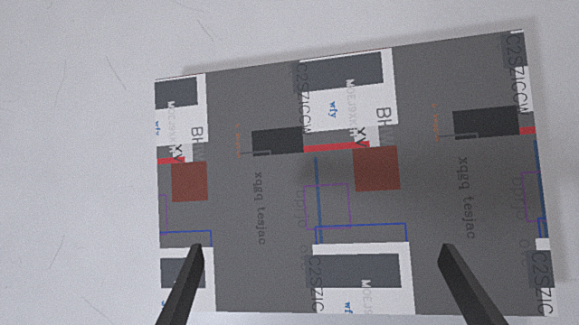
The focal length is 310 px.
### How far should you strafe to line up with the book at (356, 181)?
2.3 centimetres right.

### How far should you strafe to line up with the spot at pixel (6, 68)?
23.1 centimetres left.

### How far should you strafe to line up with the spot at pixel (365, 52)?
2.8 centimetres right.

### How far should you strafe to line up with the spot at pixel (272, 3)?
2.4 centimetres left.

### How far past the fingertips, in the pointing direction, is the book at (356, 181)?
5.1 centimetres.

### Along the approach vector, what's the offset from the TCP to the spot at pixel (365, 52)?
8.8 centimetres.

